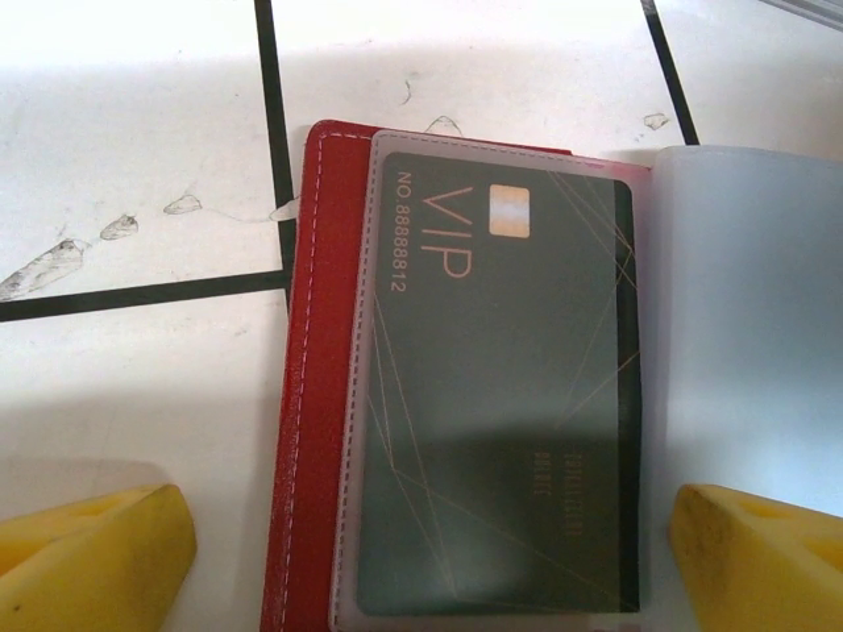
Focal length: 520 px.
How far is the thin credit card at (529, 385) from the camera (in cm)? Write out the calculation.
True span ~ 5.3 cm
Opposite edges: (367, 384), (639, 387)
Apparent span = sqrt((639 - 367)**2 + (387 - 384)**2) = 272 px
Depth = focal length * true span / apparent span = 520 * 5.3 / 272 = 10.1 cm
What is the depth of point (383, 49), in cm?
12.3
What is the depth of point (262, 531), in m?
0.095
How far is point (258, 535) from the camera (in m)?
0.095
